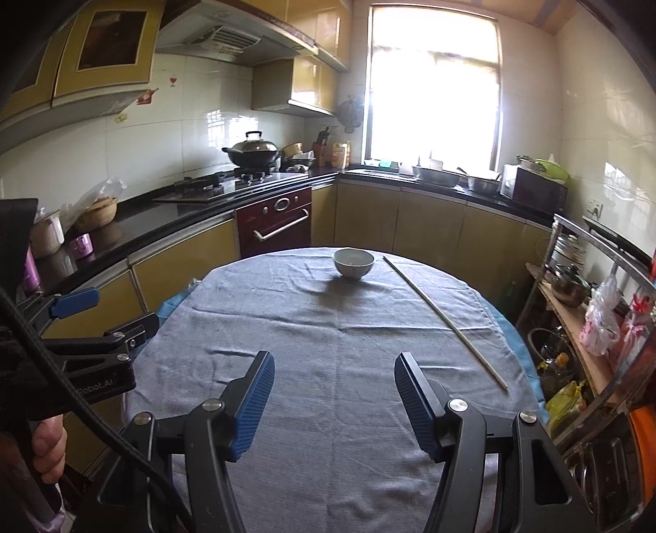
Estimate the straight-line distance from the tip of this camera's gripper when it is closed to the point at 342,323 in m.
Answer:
0.393

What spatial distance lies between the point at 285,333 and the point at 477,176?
174.1cm

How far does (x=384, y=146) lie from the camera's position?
1.887m

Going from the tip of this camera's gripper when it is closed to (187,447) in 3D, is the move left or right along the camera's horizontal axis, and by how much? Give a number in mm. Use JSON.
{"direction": "left", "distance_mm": 47}

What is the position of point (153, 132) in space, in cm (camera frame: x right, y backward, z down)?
(-83.8, -79.1, -73.8)

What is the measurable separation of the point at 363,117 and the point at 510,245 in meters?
1.510

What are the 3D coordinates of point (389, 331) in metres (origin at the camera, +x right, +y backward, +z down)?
(0.119, -0.507, 0.086)

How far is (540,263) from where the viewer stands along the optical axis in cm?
121.1

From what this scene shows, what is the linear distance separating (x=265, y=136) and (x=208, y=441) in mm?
1965

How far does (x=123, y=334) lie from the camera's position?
0.115m

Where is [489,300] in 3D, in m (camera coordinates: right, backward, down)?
(1.087, -1.492, 0.079)

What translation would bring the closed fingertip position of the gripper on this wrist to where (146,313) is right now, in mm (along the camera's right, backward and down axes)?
(-138, -21, -18)

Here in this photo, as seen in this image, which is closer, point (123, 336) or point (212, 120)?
point (123, 336)

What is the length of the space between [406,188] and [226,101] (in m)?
1.257

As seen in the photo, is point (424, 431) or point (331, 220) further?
point (331, 220)

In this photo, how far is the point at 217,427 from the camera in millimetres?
73

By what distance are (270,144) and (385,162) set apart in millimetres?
1107

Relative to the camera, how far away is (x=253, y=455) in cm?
27.2

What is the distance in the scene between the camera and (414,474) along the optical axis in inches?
9.98

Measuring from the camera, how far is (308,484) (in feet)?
0.805

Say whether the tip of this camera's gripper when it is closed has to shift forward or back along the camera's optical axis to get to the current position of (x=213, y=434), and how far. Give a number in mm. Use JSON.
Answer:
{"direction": "back", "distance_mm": 61}

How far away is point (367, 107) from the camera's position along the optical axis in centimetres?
170.9

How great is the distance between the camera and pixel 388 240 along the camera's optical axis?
5.315 feet

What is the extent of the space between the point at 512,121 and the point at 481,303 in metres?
1.837

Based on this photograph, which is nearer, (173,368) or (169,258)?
(173,368)

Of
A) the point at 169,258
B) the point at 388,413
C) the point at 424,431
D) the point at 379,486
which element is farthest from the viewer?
the point at 169,258

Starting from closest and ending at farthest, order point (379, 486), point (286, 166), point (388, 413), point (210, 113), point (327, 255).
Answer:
1. point (379, 486)
2. point (388, 413)
3. point (327, 255)
4. point (210, 113)
5. point (286, 166)
